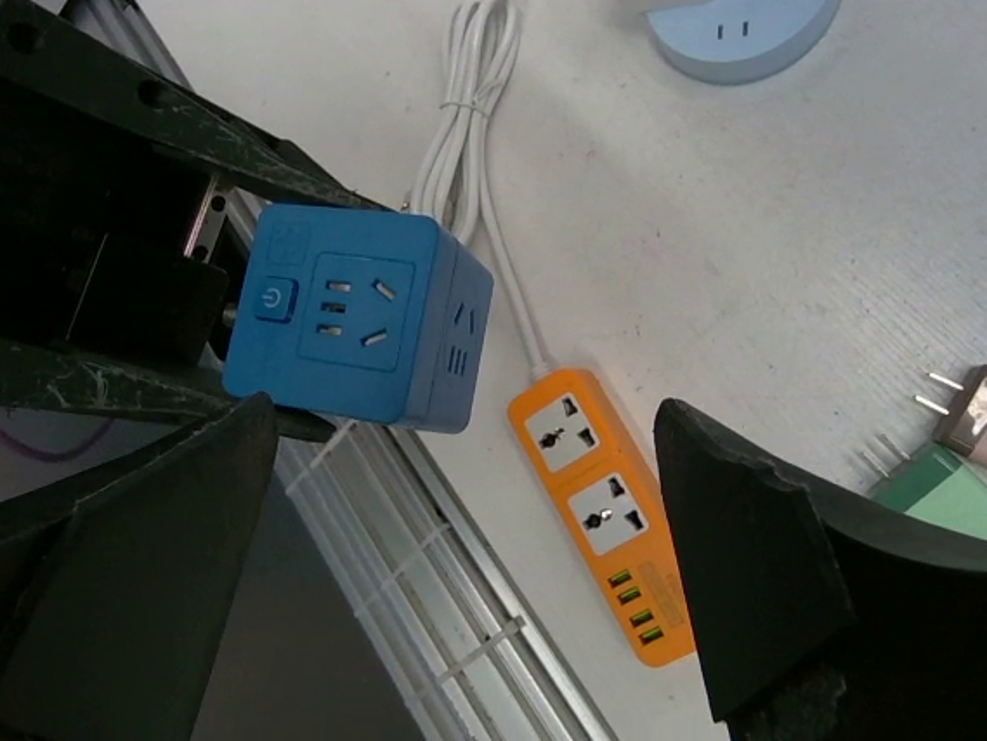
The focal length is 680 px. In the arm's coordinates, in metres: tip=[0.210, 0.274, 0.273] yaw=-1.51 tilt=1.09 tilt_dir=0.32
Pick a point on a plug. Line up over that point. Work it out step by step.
Plug: at (363, 306)
Where the gripper would land: (687, 423)
Gap right in the picture ≈ -0.043 m
Gap up in the picture ≈ 0.030 m
Picture right, in the arm's axes = (cos(yaw), sin(yaw)) = (cos(-1.51), sin(-1.51)) = (0.061, -0.998)
Picture up, in the arm's axes = (-sin(yaw), cos(yaw)) = (0.998, 0.061)
Move = gap right × picture right + gap up × picture up = -0.043 × (0.061, -0.998) + 0.030 × (0.998, 0.061) = (0.027, 0.045) m
New position = tip + move = (0.210, 0.274) + (0.027, 0.045) = (0.237, 0.319) m
Distance to move = √(0.027² + 0.045²) = 0.052 m
Lined up before moving (within 0.02 m)? 0.052 ≥ 0.02, so no
